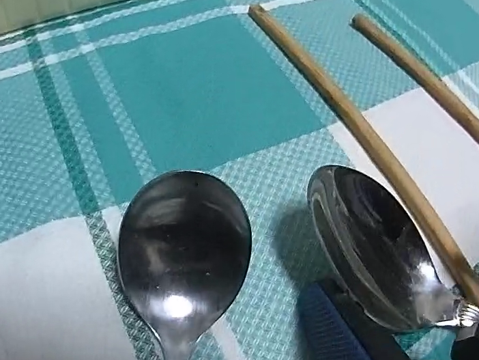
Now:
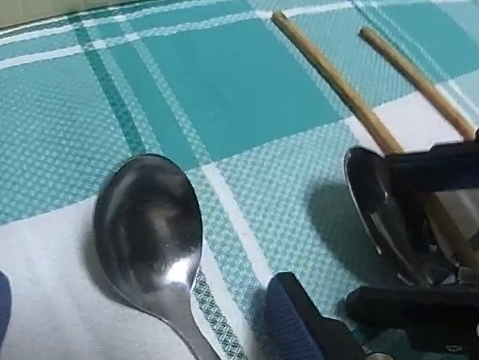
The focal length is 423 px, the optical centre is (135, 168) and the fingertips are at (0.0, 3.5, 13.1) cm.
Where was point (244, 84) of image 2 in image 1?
[209, 93]
